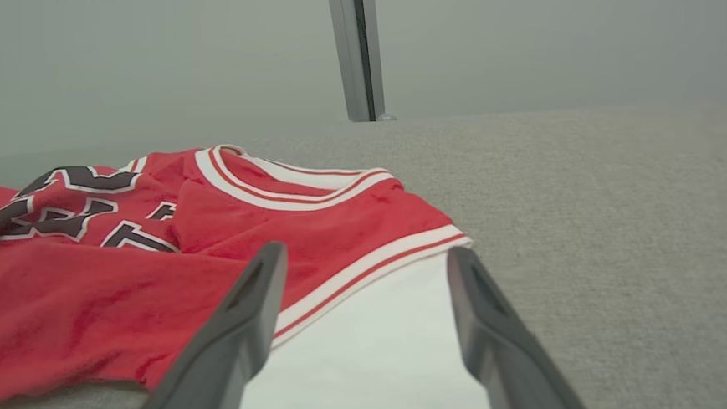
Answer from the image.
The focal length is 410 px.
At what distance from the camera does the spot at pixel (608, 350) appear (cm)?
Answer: 16.2 centimetres
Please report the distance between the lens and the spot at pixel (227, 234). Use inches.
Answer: 8.6 inches
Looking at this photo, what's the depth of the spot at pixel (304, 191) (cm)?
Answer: 27.7 centimetres
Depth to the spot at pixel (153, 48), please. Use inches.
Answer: 27.1 inches
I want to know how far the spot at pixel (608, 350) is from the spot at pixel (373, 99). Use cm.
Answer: 60.1 centimetres
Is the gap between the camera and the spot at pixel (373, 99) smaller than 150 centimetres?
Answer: yes
